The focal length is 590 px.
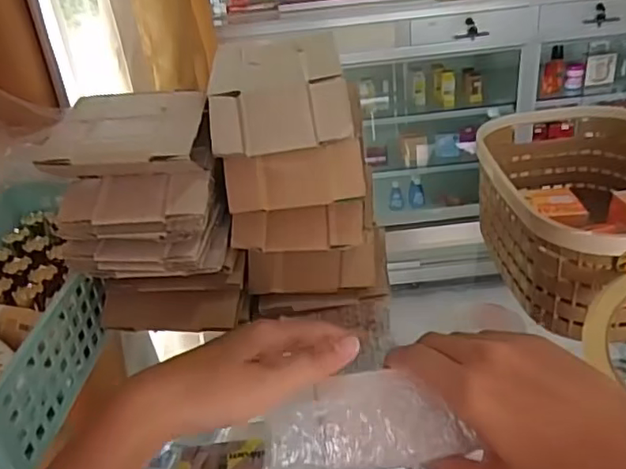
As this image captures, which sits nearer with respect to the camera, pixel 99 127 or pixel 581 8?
pixel 99 127

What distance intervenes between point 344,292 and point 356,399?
128 mm

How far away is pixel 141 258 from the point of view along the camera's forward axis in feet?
1.368

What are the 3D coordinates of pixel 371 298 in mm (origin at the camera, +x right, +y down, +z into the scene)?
(45, 48, 450)

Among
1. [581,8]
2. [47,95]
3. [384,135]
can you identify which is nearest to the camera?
[47,95]

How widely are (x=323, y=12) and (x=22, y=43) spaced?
136.4cm

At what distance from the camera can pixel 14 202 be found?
578 mm

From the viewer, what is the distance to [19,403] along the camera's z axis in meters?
0.367

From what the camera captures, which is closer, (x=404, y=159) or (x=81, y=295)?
(x=81, y=295)

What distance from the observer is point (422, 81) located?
74.20 inches

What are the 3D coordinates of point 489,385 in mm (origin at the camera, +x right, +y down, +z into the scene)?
(84, 72, 282)

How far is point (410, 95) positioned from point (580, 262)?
1576 millimetres

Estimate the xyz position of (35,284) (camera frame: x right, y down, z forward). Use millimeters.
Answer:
(-218, 39, 464)

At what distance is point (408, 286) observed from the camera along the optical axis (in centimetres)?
212.1

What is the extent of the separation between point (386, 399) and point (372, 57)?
61.44 inches

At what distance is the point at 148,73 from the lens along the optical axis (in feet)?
3.656

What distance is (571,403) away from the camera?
270mm

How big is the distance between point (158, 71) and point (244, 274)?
0.778 meters

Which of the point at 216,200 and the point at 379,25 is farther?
the point at 379,25

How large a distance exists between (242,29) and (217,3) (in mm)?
233

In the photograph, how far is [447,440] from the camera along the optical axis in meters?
0.324

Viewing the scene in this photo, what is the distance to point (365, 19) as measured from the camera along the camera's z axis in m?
1.855

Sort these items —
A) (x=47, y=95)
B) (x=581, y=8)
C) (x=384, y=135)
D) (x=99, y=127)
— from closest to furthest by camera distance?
(x=99, y=127)
(x=47, y=95)
(x=581, y=8)
(x=384, y=135)
